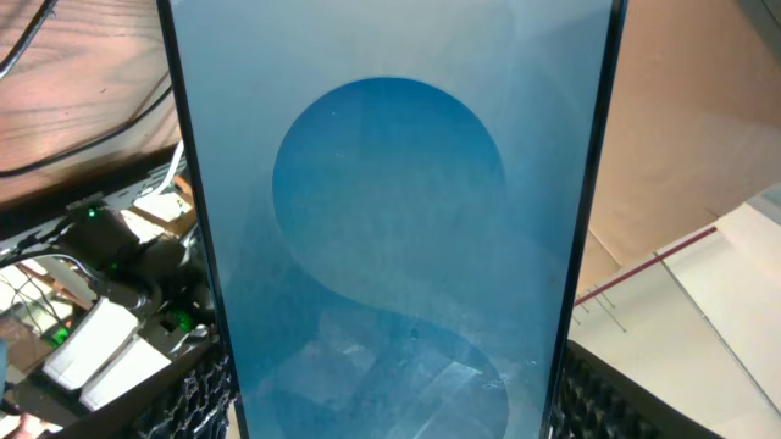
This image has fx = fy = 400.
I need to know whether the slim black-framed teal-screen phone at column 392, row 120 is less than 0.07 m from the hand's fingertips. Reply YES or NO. YES
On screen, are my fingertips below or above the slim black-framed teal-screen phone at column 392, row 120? below
